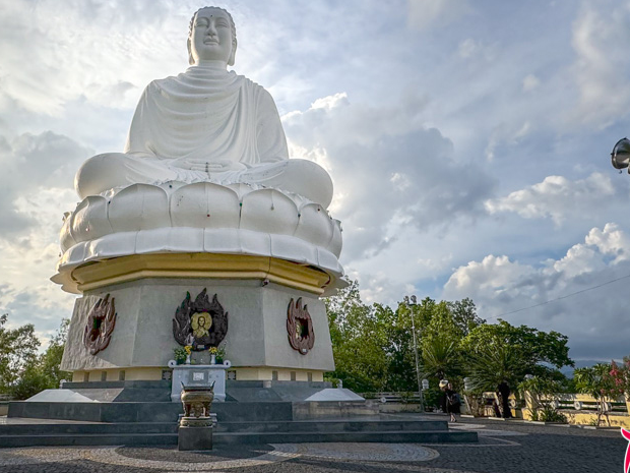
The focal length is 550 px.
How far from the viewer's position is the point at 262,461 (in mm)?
7962

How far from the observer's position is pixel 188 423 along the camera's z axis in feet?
29.5

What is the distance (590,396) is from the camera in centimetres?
1707

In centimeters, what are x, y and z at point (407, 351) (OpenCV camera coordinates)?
(579, 741, 3725)

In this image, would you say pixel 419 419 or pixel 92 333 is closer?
pixel 419 419

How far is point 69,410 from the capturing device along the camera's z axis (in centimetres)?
1137

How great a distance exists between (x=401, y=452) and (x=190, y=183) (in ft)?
26.0

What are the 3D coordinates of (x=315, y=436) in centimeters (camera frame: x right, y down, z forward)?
(-4, 364, 1027)

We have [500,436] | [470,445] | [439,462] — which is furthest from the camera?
[500,436]

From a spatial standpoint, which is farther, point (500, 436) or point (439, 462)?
point (500, 436)

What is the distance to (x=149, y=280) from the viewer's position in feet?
44.1

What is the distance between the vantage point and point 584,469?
320 inches

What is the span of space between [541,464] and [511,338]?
108 feet

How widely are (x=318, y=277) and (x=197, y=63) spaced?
900cm

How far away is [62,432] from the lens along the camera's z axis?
9.70 meters

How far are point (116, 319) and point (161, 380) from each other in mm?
2086

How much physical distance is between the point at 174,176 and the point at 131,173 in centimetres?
121

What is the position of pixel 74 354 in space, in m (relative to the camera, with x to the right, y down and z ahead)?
(-6.53, 3.21, 14.26)

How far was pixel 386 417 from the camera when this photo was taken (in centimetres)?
1260

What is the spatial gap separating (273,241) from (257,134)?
5800 mm

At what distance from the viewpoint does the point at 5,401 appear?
18.5 meters

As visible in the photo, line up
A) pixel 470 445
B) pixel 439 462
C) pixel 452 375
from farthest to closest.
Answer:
pixel 452 375
pixel 470 445
pixel 439 462
